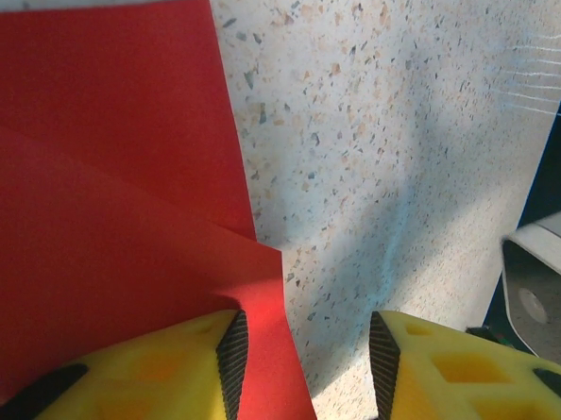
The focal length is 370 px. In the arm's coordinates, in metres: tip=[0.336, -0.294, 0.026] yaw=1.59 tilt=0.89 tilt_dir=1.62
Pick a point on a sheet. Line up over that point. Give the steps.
Sheet: pixel (113, 203)
Spot straight below the gripper: (269, 304)
Error right in the image: about -0.031 m
Error up in the image: about 0.044 m
Image right, in the arm's axes = (cos(yaw), sin(yaw)) = (cos(1.59), sin(1.59)) = (-0.019, 1.000)
Image up, in the arm's axes = (-sin(yaw), cos(yaw)) = (-1.000, -0.019)
Move = error right * image right + error up * image up = -0.031 * (-0.019, 1.000) + 0.044 * (-1.000, -0.019) = (-0.043, -0.032) m
Target = tip + move = (0.336, -0.294) + (-0.043, -0.032) = (0.293, -0.326) m
Distance to move = sqrt((-0.043)^2 + (-0.032)^2) = 0.054 m
Lined up already (within 0.02 m)? 0.054 >= 0.02, so no
